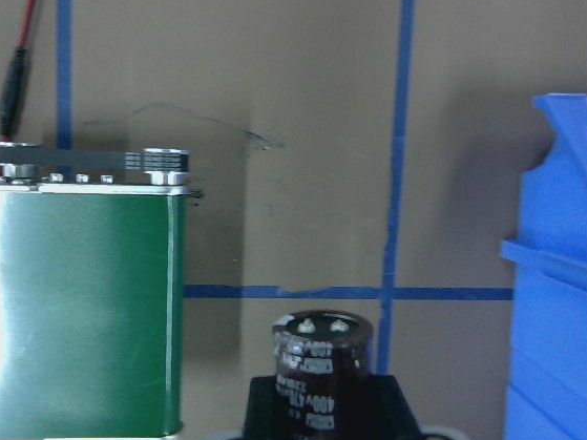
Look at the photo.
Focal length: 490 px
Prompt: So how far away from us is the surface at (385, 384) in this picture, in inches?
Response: 5.7 inches

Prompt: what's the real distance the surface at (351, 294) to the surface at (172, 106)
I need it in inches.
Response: 7.5 inches

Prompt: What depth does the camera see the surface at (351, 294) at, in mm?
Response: 370 millimetres

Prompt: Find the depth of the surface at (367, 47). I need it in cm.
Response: 34.7 centimetres

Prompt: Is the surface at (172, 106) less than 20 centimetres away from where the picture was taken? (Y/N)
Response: N

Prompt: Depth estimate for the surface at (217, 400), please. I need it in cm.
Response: 36.9 centimetres

